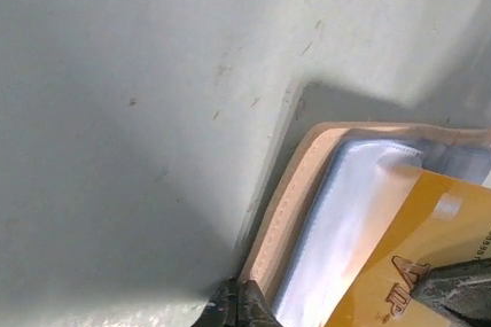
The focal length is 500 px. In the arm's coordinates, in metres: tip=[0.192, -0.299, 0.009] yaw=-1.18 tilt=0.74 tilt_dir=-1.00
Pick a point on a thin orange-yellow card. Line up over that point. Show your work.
Thin orange-yellow card: at (430, 259)
Spot straight below the gripper: (230, 288)
Offset right in the image ~ 0.079 m
Offset up in the image ~ -0.022 m (as if seen from straight overhead; perspective puts the point's pixel above the landing spot)
Image right, in the arm's axes = (cos(yaw), sin(yaw)) = (cos(-1.18), sin(-1.18)) = (0.381, -0.925)
Image up, in the arm's axes = (-sin(yaw), cos(yaw)) = (0.925, 0.381)
Move = offset right * image right + offset up * image up = 0.079 * (0.381, -0.925) + (-0.022) * (0.925, 0.381) = (0.010, -0.081) m
Goal = tip + move = (0.192, -0.299) + (0.010, -0.081) = (0.202, -0.380) m
Distance to move = sqrt(0.010**2 + (-0.081)**2) = 0.082 m
Lined up before moving (within 0.02 m)? 0.082 >= 0.02, so no
